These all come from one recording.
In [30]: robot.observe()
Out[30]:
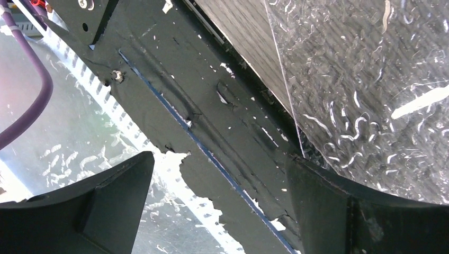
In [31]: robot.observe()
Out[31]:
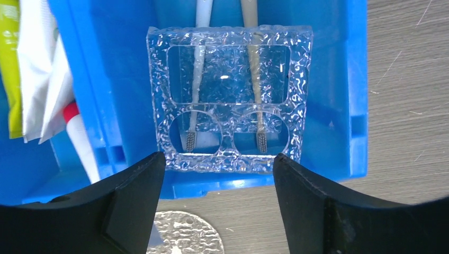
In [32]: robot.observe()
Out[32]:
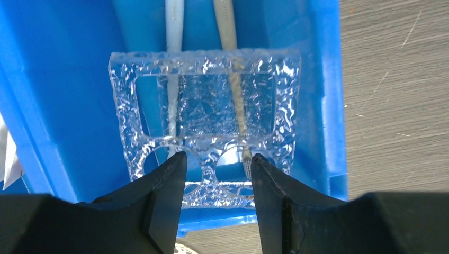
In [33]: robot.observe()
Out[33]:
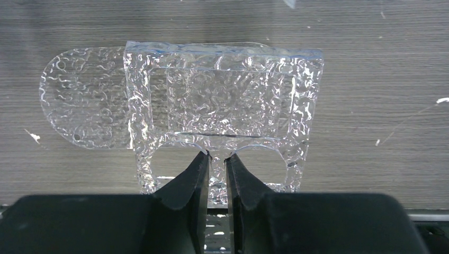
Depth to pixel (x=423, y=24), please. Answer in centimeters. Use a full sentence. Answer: Pixel (x=423, y=24) has a depth from the camera of 24.2 cm.
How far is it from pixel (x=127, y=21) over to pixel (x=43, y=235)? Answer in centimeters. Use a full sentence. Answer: From pixel (x=127, y=21) to pixel (x=43, y=235) it is 26.0 cm.
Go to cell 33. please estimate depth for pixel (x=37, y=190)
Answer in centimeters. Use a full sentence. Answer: The camera sees pixel (x=37, y=190) at a depth of 30.3 cm.
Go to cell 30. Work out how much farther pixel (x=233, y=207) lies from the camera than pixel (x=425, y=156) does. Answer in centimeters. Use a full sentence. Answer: The depth of pixel (x=233, y=207) exceeds that of pixel (x=425, y=156) by 7.6 cm.
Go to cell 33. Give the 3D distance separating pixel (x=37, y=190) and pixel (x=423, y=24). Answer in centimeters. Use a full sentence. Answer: From pixel (x=37, y=190) to pixel (x=423, y=24) it is 50.4 cm.
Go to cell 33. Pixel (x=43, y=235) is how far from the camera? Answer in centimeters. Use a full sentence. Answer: The photo places pixel (x=43, y=235) at a depth of 3.0 cm.
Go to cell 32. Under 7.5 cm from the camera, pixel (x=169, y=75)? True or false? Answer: false
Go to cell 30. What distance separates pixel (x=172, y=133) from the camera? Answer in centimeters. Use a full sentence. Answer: The z-distance from the camera to pixel (x=172, y=133) is 18.9 cm.
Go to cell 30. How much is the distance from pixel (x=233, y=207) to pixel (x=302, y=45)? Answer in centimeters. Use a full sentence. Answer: A string stretched from pixel (x=233, y=207) to pixel (x=302, y=45) would measure 13.6 cm.
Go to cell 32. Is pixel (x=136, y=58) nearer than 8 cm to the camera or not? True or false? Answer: false
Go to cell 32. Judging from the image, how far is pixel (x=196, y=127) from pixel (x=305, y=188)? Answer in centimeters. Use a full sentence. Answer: As the crow flies, pixel (x=196, y=127) to pixel (x=305, y=188) is 7.4 cm.
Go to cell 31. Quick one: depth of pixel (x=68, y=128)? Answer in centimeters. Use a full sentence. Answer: The range from the camera to pixel (x=68, y=128) is 21.6 cm.
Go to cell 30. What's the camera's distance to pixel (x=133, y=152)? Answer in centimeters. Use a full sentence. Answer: From where the picture was taken, pixel (x=133, y=152) is about 22.4 cm away.
